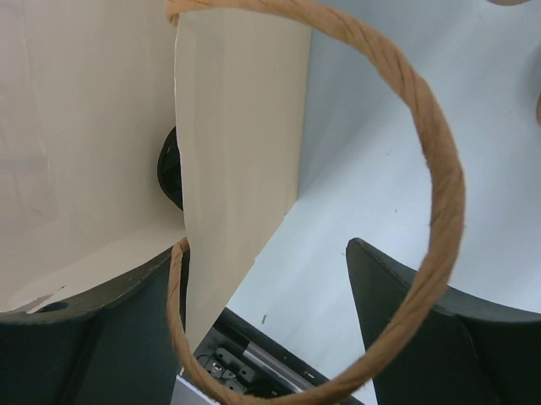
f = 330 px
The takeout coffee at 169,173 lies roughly 171mm from the fingertips.
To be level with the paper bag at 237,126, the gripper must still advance 58mm.
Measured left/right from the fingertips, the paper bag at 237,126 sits 18mm to the left.
